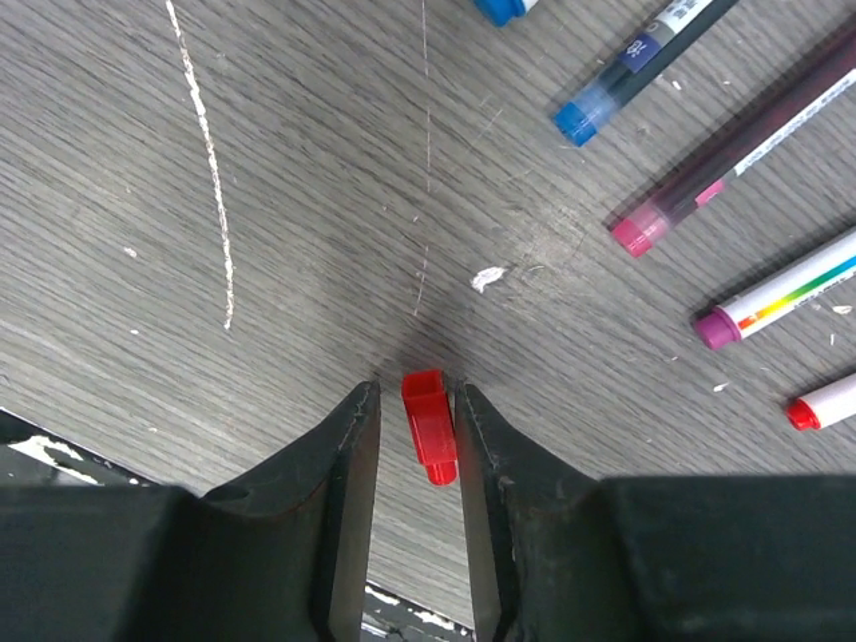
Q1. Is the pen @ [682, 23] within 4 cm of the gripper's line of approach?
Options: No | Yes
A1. No

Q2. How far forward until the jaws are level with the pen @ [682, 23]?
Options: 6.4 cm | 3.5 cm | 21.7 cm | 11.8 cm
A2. 3.5 cm

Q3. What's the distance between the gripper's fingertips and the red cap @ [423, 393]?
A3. 0.9 cm

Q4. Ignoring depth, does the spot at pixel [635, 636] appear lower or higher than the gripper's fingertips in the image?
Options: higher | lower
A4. lower

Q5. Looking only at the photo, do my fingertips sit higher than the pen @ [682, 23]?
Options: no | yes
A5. no

